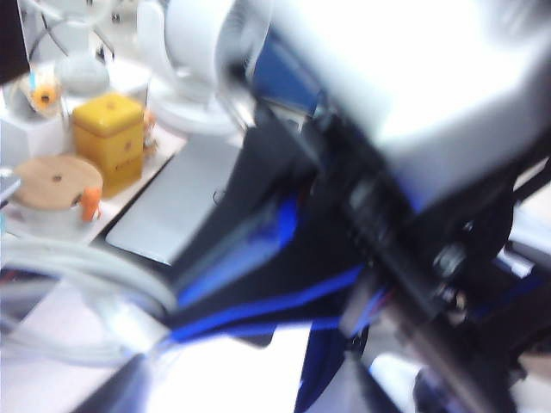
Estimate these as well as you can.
1. From this vantage point, how far off is the point at (x=179, y=216)?
[1] 58.7 centimetres [2] 221.2 centimetres [3] 429.6 centimetres [4] 113.9 centimetres
1
2. From this vantage point, how far off is the point at (x=259, y=298)?
[1] 26.5 centimetres [2] 5.8 centimetres [3] 12.4 centimetres [4] 56.7 centimetres
3
3. From this vantage point, how far off is the point at (x=49, y=216)?
[1] 47.3 centimetres [2] 24.0 centimetres
1
4. From this vantage point, how far off is the point at (x=393, y=221)?
[1] 27.6 centimetres [2] 12.8 centimetres
2
5. From this vantage point, how far off is the point at (x=479, y=389)?
[1] 36.1 centimetres [2] 24.9 centimetres [3] 17.2 centimetres [4] 11.9 centimetres
4
6. From this vantage point, how far off is the point at (x=86, y=238)?
[1] 26.6 centimetres [2] 107.8 centimetres [3] 217.1 centimetres [4] 53.6 centimetres
4
7. Looking at this photo, what's the depth of the point at (x=443, y=52)?
[1] 6.1 centimetres [2] 4.3 centimetres
1
